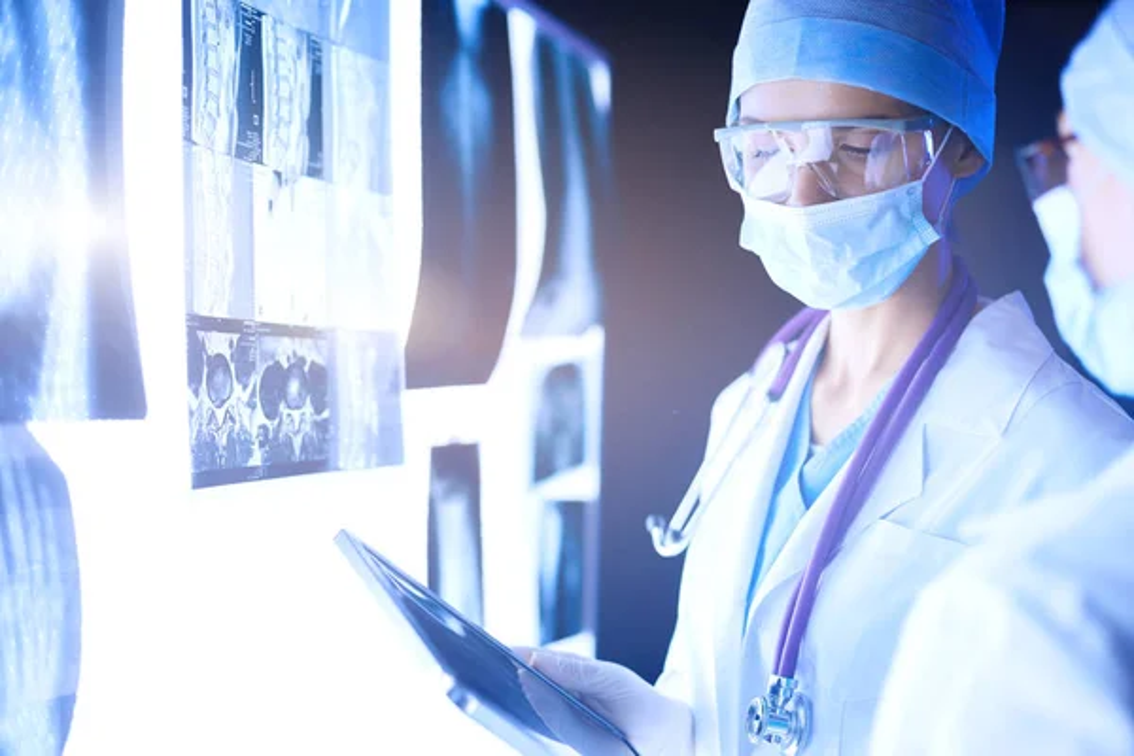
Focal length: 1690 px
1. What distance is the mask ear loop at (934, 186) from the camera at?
1.408 meters
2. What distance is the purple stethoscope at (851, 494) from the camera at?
1.375 meters
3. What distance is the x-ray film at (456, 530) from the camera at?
1.635 meters
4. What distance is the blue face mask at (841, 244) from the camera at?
1.405 meters
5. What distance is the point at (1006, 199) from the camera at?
1.536 meters
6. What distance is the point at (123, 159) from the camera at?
1.260 meters
